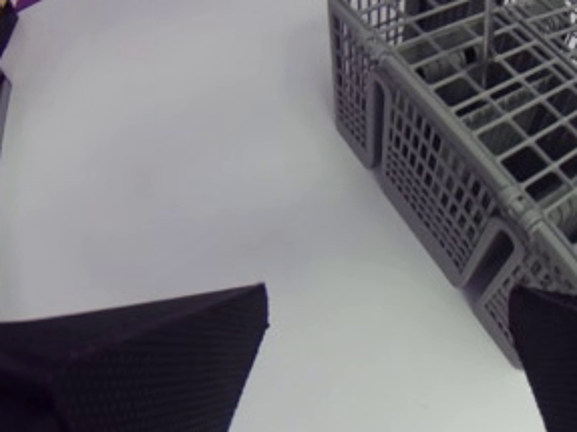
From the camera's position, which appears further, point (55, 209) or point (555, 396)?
point (55, 209)

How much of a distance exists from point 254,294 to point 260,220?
7.63 inches

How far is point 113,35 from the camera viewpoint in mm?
422

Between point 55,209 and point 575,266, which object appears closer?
point 575,266

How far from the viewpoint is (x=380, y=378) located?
0.24m

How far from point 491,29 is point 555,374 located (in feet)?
0.53

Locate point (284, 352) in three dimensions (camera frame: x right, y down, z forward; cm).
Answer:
(-0.5, 7.8, 25.5)

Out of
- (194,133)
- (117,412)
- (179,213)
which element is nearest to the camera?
(117,412)

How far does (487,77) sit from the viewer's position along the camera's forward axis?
18.6 centimetres

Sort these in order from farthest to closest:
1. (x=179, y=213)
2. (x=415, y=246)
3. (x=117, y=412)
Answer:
(x=179, y=213), (x=415, y=246), (x=117, y=412)

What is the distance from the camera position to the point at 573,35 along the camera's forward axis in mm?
192

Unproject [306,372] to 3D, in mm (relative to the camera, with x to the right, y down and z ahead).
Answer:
(7, 88, 247)

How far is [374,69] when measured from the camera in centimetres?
21.2

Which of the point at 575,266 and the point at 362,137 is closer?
the point at 575,266

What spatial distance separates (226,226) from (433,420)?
174 mm

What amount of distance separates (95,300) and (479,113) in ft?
0.85

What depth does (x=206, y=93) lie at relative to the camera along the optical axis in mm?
360

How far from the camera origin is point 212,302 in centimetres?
8.6

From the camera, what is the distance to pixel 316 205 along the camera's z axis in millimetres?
297

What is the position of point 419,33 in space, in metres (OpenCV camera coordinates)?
(0.060, -0.087, 0.198)

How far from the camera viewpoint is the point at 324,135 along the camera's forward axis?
32.3 centimetres

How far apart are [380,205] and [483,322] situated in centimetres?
9.9

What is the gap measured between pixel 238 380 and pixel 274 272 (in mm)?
183
